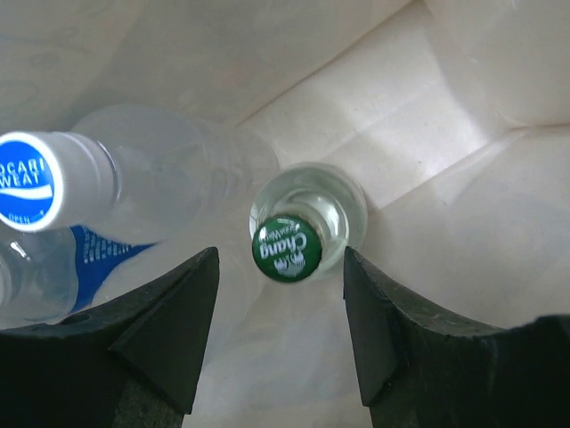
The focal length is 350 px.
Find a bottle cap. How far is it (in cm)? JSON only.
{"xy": [58, 180], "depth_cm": 9.9}
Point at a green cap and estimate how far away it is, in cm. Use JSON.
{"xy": [286, 245], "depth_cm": 13.0}
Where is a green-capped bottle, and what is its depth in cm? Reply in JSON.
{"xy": [307, 214], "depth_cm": 13.6}
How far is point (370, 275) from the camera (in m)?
0.107
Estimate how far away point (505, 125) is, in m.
0.247
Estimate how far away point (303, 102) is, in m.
0.286
